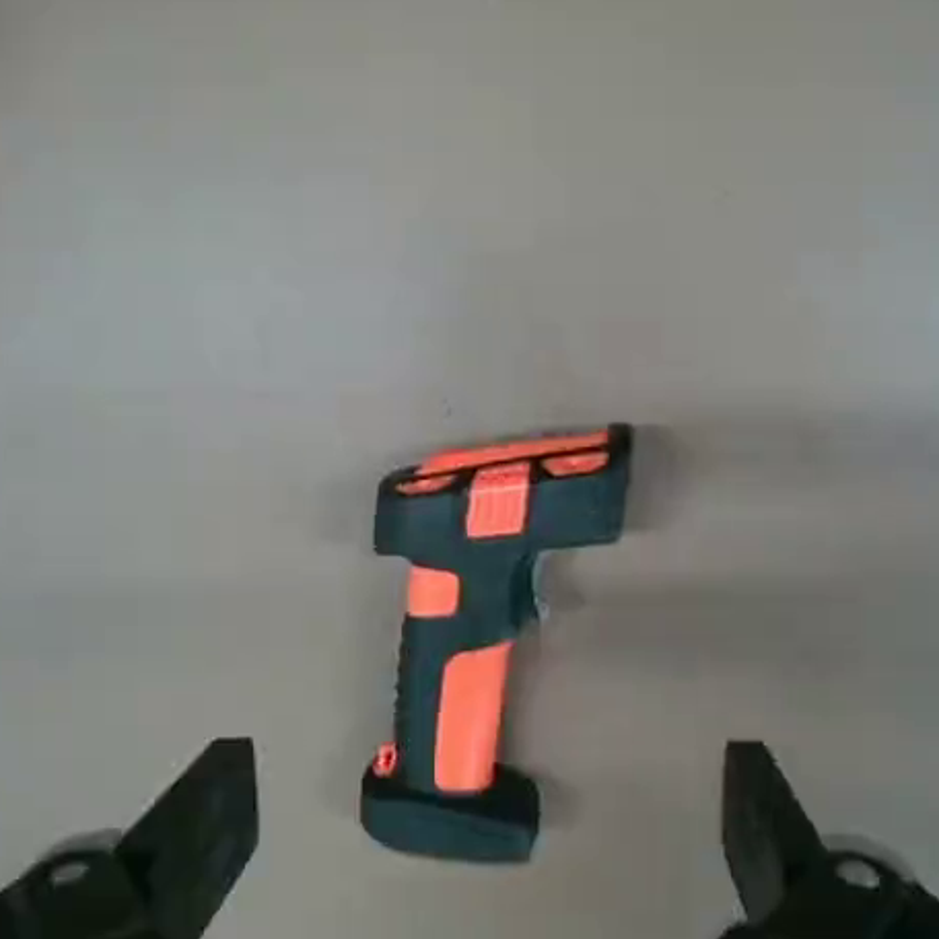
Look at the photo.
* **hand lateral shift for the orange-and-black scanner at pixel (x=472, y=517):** Left 1.8 centimetres.
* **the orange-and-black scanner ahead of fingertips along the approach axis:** 14.6 centimetres.
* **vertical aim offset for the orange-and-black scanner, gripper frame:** Up 2.3 centimetres.
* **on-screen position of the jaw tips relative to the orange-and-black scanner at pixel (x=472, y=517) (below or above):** Below.
